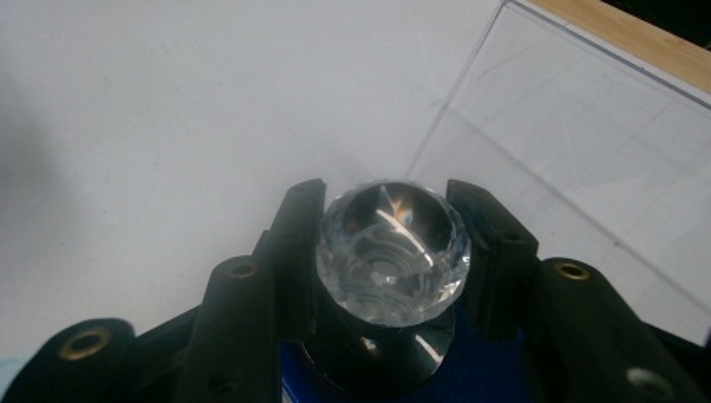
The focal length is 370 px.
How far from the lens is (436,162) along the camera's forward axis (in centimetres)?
19.5

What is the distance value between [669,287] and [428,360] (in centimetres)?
14.0

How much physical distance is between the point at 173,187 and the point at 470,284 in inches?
5.96

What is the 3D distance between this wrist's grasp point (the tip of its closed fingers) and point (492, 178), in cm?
10.2

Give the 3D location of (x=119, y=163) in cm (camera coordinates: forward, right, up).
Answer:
(18.5, -12.0, 1.9)

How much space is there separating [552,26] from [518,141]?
13.7cm

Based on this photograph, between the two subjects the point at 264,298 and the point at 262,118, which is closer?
the point at 264,298

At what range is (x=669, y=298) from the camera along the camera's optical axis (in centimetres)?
15.7

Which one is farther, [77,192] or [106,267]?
[77,192]

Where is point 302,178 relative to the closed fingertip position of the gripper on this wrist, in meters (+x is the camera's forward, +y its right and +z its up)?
(0.072, -0.035, 0.018)

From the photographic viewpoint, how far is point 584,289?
0.06 m

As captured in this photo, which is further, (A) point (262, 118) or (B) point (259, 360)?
(A) point (262, 118)

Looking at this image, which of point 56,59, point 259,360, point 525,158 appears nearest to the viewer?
point 259,360

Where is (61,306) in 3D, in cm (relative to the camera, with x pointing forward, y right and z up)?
(14.4, -11.7, -4.2)

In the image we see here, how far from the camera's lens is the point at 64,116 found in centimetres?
20.1

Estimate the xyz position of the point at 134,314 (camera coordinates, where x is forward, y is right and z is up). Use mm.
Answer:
(143, -87, -45)

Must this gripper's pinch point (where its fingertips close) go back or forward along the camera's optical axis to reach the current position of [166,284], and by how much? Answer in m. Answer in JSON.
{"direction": "forward", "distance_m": 0.038}

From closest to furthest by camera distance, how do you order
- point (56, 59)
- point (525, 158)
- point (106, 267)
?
point (106, 267) → point (525, 158) → point (56, 59)

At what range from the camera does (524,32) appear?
10.65 inches

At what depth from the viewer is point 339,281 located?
0.08 metres

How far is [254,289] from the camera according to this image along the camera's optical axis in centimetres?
6.6

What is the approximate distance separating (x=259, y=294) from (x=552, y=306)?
0.05 meters

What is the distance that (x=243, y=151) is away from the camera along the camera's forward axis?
0.19 metres

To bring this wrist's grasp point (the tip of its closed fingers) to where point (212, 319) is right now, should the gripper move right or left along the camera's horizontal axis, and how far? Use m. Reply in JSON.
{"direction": "left", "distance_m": 0.032}

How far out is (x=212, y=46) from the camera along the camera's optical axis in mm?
243

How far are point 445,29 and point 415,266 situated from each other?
240 mm

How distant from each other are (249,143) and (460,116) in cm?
12.3
